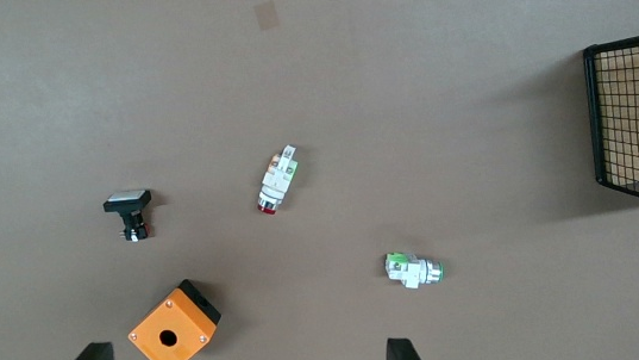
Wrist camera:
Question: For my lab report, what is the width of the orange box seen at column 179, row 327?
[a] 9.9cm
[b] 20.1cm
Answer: [a]

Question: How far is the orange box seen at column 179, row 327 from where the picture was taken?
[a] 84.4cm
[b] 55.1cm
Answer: [b]

